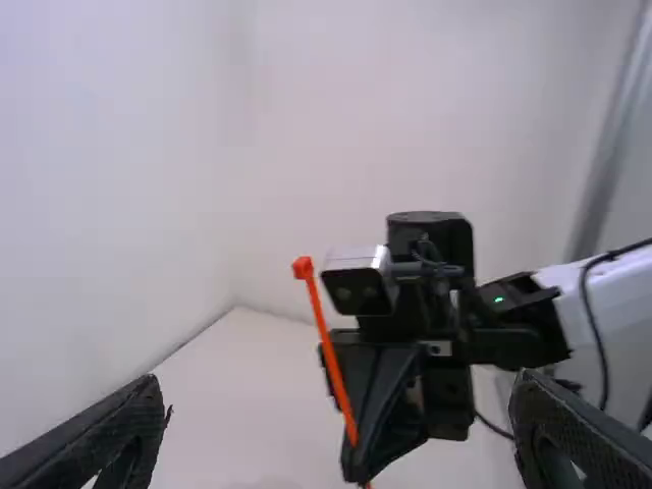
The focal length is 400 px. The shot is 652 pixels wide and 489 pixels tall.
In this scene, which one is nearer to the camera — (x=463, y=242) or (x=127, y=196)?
(x=463, y=242)

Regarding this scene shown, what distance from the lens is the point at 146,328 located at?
740 millimetres

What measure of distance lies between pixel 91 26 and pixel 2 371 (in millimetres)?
457

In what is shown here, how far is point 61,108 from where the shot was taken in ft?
1.660

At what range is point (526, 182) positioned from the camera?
861mm

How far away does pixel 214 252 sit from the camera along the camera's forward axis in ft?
3.093

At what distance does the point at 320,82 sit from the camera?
92.6 cm

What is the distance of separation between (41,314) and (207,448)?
0.977 ft

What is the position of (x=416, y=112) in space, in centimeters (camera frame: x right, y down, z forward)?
(18.2, -30.5, 89.0)

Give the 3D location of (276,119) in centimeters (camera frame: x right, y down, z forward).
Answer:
(-14.2, -31.3, 96.6)

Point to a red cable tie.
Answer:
(317, 310)

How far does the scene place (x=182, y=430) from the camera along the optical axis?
615 millimetres

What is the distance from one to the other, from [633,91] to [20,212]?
1.020 metres

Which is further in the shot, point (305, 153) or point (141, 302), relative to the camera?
point (305, 153)

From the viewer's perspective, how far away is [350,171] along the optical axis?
0.951 m

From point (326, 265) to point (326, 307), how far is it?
792 millimetres

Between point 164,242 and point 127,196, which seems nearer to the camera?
point 127,196

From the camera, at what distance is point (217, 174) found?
35.18 inches
